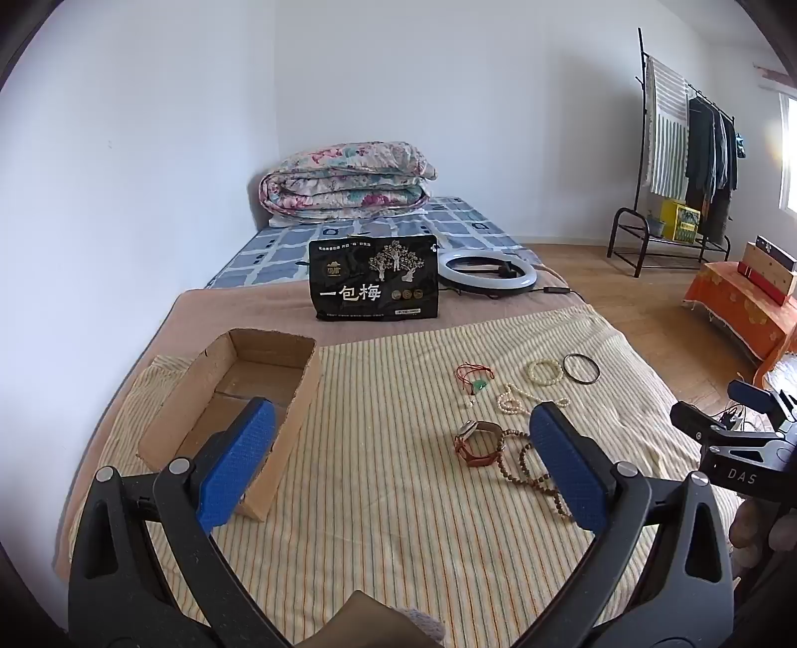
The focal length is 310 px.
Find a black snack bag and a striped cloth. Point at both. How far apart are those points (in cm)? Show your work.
Black snack bag: pixel (361, 277), depth ≈ 55.6 cm
Striped cloth: pixel (377, 509), depth ≈ 27.2 cm
Difference in the image plane ≈ 27.3 cm
Depth difference = 55.6 − 27.2 = 28.4 cm
Distance = √(difference in the image plane² + depth difference²) = √(27.3² + 28.4²) = 39.4 cm
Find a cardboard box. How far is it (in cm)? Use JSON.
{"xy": [247, 363], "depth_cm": 45.6}
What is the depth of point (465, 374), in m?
0.441
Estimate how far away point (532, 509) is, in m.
0.257
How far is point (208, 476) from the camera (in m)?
0.062
